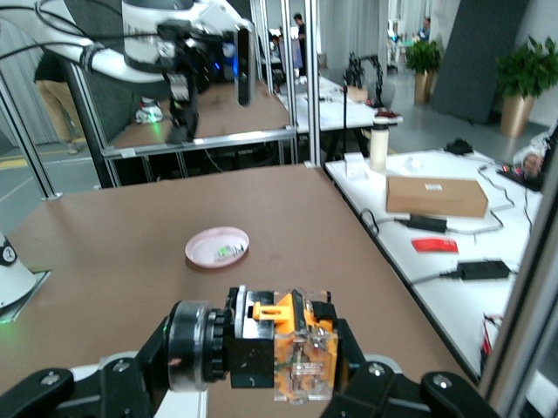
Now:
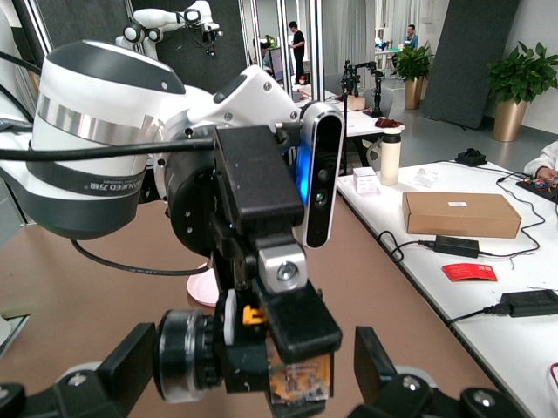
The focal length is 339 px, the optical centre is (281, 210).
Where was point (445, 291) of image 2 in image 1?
[411, 260]
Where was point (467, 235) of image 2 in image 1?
[439, 214]
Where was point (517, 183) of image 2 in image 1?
[497, 171]
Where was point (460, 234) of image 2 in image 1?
[433, 213]
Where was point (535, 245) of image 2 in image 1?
[499, 224]
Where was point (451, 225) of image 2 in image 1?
[425, 206]
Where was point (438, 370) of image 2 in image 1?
[390, 319]
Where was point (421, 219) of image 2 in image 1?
[399, 200]
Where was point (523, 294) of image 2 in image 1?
[476, 264]
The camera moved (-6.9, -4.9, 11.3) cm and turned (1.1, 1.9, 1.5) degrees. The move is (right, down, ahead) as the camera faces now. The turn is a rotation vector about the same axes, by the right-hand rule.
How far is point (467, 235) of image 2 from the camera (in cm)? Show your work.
In image 1: (439, 214)
Lens distortion: small
With the camera's turn undone = (439, 214) rotated by (-1.1, -1.9, -1.5) degrees = (426, 216)
Parallax in x = 426 - 467 = -41 px
Pixels from centre = 426 - 281 = 145 px
Depth = (focal length * move right - pixels from centre * move ahead) / parallax = (339 * (-6.9) - 145 * 11.3) / (-41) = (-2339.1 - 1638.5) / (-41) = -3977.6 / (-41) = 97.0 cm
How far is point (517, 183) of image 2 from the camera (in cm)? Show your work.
In image 1: (497, 171)
Lens distortion: small
With the camera's turn undone = (497, 171) rotated by (-1.1, -1.9, -1.5) degrees = (480, 173)
Parallax in x = 480 - 517 = -37 px
Pixels from centre = 480 - 281 = 199 px
Depth = (focal length * move right - pixels from centre * move ahead) / parallax = (339 * (-6.9) - 199 * 11.3) / (-37) = (-2339.1 - 2248.7) / (-37) = -4587.8 / (-37) = 124.0 cm
